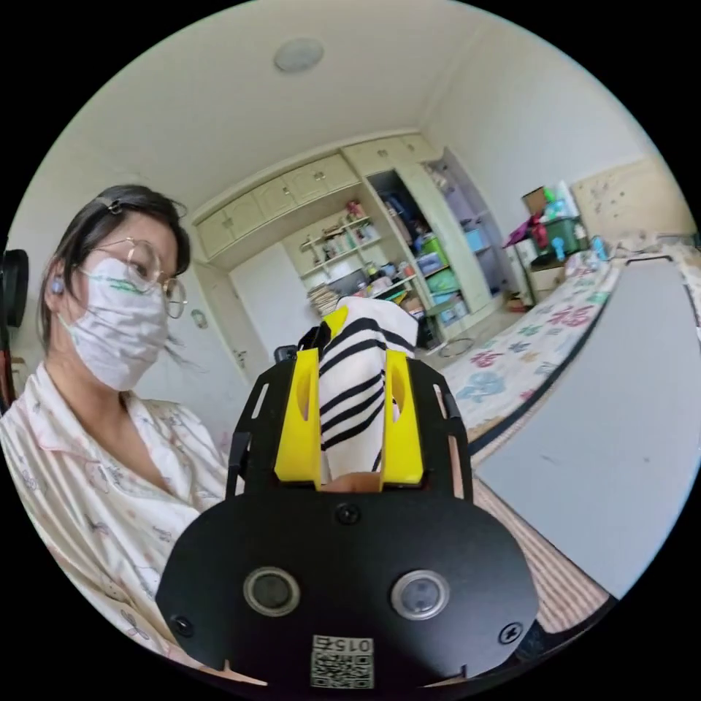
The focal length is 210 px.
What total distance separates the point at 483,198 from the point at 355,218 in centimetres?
217.1

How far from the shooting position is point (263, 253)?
10.911 feet

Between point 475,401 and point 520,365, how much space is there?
250 mm

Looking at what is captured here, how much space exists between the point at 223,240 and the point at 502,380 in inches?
148.02

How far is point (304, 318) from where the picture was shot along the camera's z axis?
359.3cm

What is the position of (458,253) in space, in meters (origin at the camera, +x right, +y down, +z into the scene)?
(1.656, -1.617, 2.713)

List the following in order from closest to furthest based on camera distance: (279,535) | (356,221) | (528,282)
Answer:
(279,535) < (528,282) < (356,221)

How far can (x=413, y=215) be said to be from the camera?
2.725 metres

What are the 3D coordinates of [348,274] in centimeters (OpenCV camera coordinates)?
(-5.5, -141.2, 333.5)

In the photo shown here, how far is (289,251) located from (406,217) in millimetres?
2086

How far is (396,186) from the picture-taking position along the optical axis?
8.757 feet

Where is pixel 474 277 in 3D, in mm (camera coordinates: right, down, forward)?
(1946, -1268, 2812)

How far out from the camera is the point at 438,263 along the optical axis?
2.833m

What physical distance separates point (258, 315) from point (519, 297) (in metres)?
4.322

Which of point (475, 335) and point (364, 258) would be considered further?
point (364, 258)

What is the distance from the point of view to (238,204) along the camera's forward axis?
2475 mm

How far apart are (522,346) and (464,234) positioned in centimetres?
291.3

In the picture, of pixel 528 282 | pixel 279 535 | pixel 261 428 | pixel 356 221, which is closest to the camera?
pixel 279 535

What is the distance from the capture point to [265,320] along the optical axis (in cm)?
355.3

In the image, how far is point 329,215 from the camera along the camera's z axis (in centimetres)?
324.9

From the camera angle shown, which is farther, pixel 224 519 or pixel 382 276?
pixel 382 276

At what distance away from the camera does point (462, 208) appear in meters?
2.714

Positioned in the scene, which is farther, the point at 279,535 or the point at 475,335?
the point at 475,335
